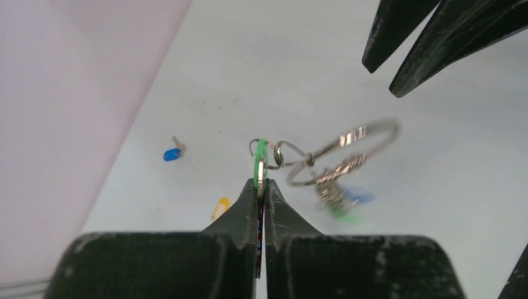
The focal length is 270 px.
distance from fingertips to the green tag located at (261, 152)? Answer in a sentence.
The fingertips are 1.2 inches from the green tag located at (261, 152).
